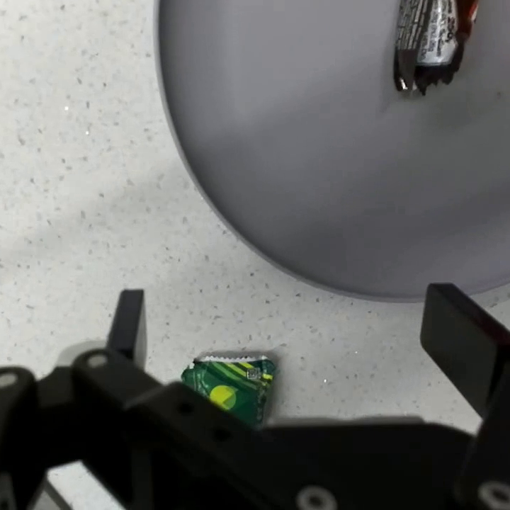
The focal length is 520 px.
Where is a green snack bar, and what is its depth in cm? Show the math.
Location: (234, 380)
Opposite edges: (201, 357), (267, 396)
Size in pixels = √((267 - 201)² + (396 - 357)²) = 77 px
Real size ≈ 4.2 cm
Distance from the camera = focal length × real size / size in pixels = 520 × 4.2 / 77 = 28.4 cm
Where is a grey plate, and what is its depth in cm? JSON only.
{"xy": [392, 192], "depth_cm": 26.5}
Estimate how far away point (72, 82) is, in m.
0.244
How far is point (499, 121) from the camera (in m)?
0.255
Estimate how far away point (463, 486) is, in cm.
7.0
